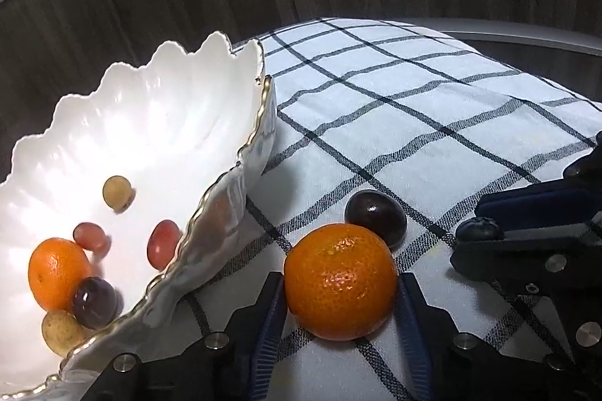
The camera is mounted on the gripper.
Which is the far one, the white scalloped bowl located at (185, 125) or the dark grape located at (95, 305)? The white scalloped bowl is more distant.
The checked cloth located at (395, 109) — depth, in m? Maybe 0.209 meters.
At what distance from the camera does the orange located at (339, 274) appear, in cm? 10.3 centimeters, roughly.
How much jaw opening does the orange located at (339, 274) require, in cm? My estimate is 3.9 centimeters.
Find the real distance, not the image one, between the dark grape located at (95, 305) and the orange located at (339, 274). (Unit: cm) Looks like 12.5 centimeters.
